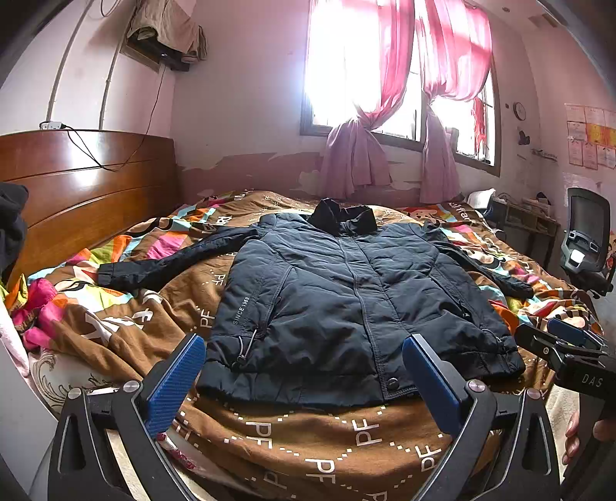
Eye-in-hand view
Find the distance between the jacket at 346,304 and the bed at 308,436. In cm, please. 20.2 cm.
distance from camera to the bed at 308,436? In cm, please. 19.4 cm.
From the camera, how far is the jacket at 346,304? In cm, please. 35.1 cm.
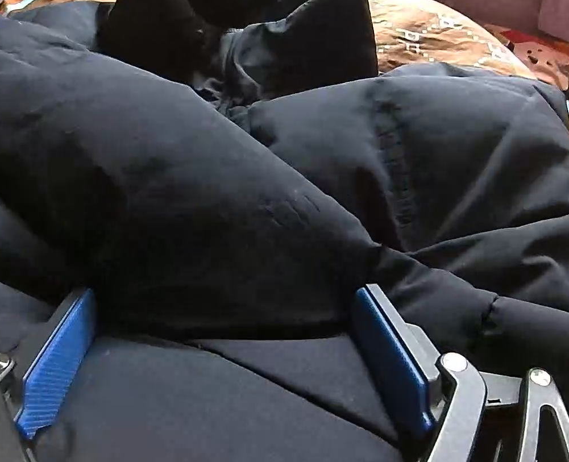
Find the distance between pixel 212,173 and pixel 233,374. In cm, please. 5.8 cm.
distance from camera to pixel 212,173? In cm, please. 9.9 cm.
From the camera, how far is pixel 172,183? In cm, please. 9.6 cm.
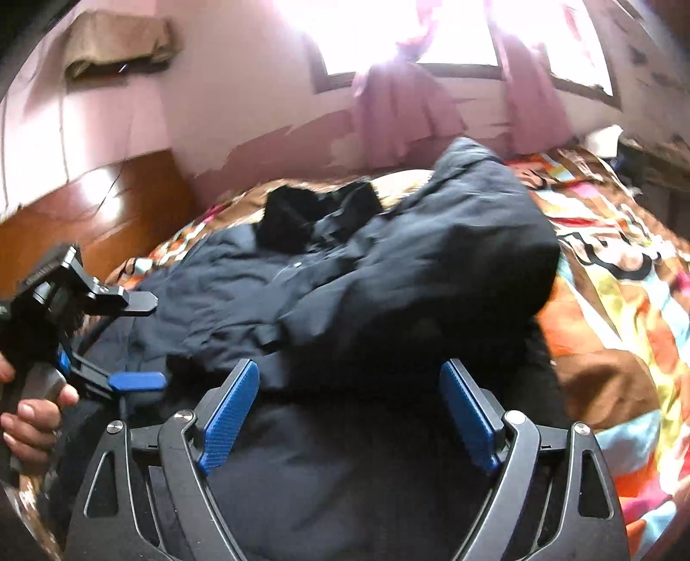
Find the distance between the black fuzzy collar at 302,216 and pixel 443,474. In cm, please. 45.9 cm.
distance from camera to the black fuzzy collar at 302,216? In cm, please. 48.0 cm.
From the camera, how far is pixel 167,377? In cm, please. 21.1 cm.
